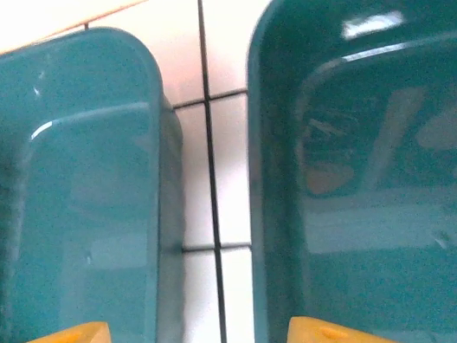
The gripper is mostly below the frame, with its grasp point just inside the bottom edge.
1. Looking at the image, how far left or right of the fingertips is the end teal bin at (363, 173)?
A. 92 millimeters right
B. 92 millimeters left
A
